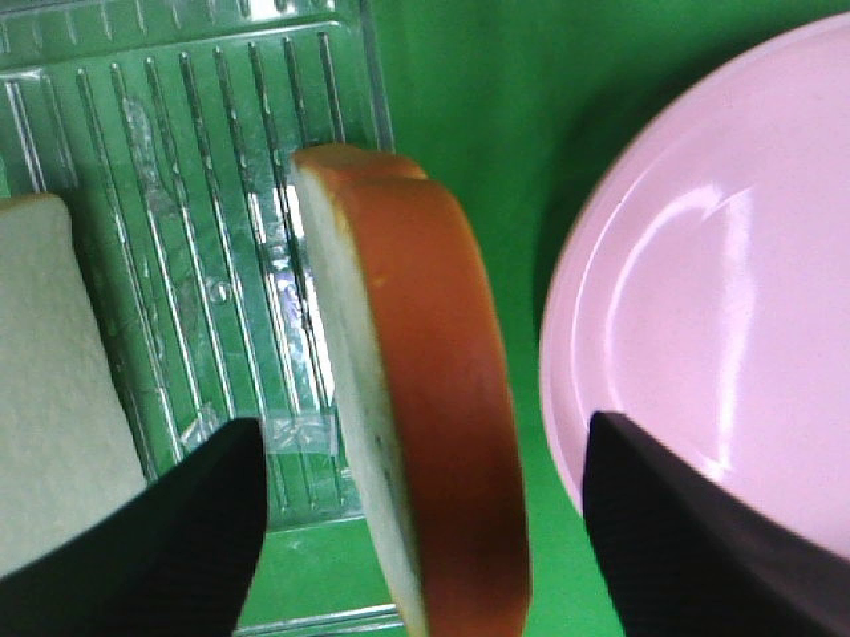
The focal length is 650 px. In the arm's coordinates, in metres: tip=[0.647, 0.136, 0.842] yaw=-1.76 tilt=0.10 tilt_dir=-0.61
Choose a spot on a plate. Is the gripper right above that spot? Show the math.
Plate: pixel (697, 315)
Spot straight below the gripper: (421, 461)
Offset right in the image ≈ 0.101 m
Offset up in the image ≈ -0.004 m
Image right, in the arm's axes = (cos(yaw), sin(yaw)) = (cos(-1.76), sin(-1.76)) = (-0.188, -0.982)
Image up, in the arm's axes = (-sin(yaw), cos(yaw)) = (0.982, -0.188)
Move = offset right × image right + offset up × image up = 0.101 × (-0.188, -0.982) + (-0.004) × (0.982, -0.188) = (-0.023, -0.098) m
New position = tip + move = (0.647, 0.136) + (-0.023, -0.098) = (0.624, 0.038) m
Length of the move = √((-0.023)² + (-0.098)²) = 0.101 m
Lined up (within 0.02 m)? 0.101 ≥ 0.02, so no
